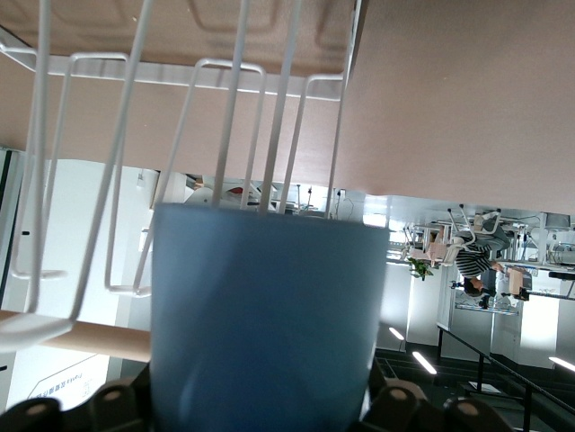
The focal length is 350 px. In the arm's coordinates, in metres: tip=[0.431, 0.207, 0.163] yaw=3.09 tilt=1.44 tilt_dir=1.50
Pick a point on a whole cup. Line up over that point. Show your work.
Whole cup: at (266, 301)
Where the gripper would land: (309, 20)
Gap right in the picture ≈ 0.000 m
Gap up in the picture ≈ 0.081 m (as if seen from straight overhead; perspective puts the point's pixel below the landing spot)
Picture right, in the arm's axes = (cos(yaw), sin(yaw)) = (cos(3.09), sin(3.09)) = (-0.999, 0.052)
Picture up, in the arm's axes = (-sin(yaw), cos(yaw)) = (-0.052, -0.999)
Move = gap right × picture right + gap up × picture up = 0.000 × (-0.999, 0.052) + 0.081 × (-0.052, -0.999) = (-0.004, -0.081) m
Goal = tip + move = (0.431, 0.207) + (-0.004, -0.081) = (0.427, 0.126) m
Length of the move = √((-0.004)² + (-0.081)²) = 0.081 m
Lined up before moving (within 0.02 m)? 0.081 ≥ 0.02, so no
